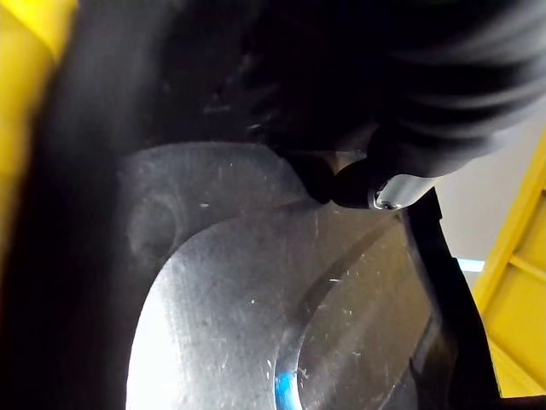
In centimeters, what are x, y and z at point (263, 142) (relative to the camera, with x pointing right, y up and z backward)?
(-0.7, 2.8, -10.1)

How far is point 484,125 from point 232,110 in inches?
3.00

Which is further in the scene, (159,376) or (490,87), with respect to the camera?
(159,376)

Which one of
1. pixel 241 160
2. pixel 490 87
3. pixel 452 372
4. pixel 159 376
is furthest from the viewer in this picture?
pixel 452 372

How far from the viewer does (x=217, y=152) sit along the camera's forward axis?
8.6 cm

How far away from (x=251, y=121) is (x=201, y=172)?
0.106ft

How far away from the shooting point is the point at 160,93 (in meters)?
0.081

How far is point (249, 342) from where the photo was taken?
8.4 centimetres

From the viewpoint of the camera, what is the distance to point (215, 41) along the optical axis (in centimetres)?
6.1

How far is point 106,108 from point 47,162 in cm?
2.2

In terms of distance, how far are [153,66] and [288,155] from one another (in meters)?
0.051

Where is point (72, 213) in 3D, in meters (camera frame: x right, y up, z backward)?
(-0.047, 0.000, -0.058)

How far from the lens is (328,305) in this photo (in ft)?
0.370

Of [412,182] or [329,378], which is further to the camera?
[329,378]

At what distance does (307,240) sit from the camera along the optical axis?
0.352ft

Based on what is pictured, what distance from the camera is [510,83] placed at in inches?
1.65

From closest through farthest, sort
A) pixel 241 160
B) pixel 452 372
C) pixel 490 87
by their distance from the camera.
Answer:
1. pixel 490 87
2. pixel 241 160
3. pixel 452 372

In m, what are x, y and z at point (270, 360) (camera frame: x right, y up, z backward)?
(-0.003, -0.050, -0.088)

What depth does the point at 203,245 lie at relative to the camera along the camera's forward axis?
7.7 centimetres

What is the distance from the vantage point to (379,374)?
0.124m

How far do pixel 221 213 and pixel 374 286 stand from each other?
0.092 m

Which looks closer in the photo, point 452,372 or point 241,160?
point 241,160

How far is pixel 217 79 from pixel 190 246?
2.23 inches
